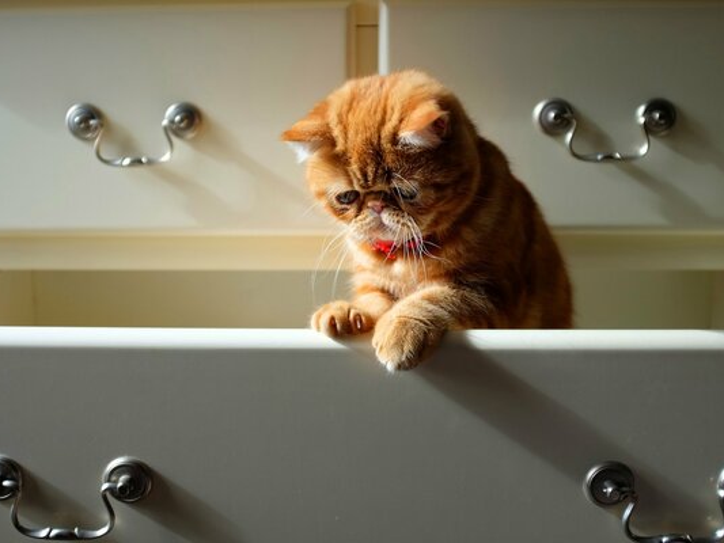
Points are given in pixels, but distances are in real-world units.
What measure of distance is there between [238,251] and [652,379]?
0.60 m

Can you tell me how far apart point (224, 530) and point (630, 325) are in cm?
85

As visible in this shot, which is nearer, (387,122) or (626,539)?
(626,539)

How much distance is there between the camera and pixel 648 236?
1065 mm

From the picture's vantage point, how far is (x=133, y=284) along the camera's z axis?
1344mm

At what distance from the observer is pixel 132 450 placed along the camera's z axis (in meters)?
0.67

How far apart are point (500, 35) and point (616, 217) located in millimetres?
248

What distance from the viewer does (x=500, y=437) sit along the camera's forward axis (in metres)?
0.65

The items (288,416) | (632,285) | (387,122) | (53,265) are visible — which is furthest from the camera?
(632,285)

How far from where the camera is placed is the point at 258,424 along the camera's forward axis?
2.15ft

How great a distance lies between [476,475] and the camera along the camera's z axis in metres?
0.66

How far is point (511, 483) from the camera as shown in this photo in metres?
0.66

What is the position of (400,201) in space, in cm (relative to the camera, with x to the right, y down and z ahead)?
(4, -7, 87)

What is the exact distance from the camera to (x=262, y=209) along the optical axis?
101 cm

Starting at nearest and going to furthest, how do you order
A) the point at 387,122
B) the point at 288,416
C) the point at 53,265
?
1. the point at 288,416
2. the point at 387,122
3. the point at 53,265

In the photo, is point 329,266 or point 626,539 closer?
point 626,539

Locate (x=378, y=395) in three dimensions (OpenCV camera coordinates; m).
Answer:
(0.01, 0.09, 0.65)

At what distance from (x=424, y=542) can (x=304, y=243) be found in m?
0.50

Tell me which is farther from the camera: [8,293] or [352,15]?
[8,293]

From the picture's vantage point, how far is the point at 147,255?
1.09 m

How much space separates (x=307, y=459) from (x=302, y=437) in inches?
0.8

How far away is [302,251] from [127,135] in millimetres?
260

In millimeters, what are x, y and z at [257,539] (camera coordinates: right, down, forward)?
(-83, 214, 684)
